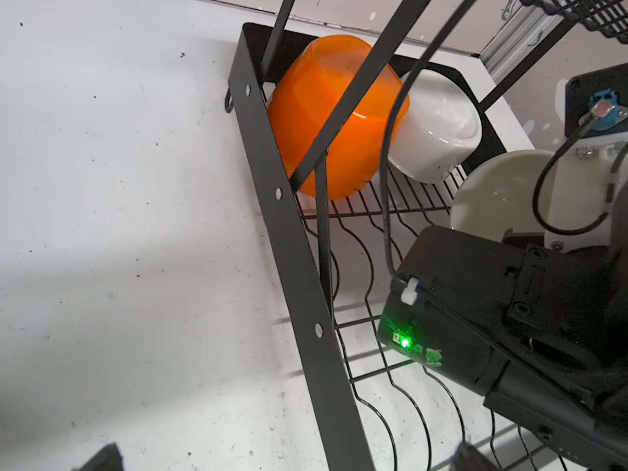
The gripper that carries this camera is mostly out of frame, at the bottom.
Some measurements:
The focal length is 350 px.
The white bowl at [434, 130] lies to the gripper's right.
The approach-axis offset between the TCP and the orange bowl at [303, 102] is 21.8 centimeters.
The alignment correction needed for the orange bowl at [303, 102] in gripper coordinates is 1.7 centimeters to the right and 6.9 centimeters up.
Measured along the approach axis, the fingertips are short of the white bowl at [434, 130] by 27.8 centimeters.
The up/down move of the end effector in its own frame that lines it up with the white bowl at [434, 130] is 4.3 centimeters up.
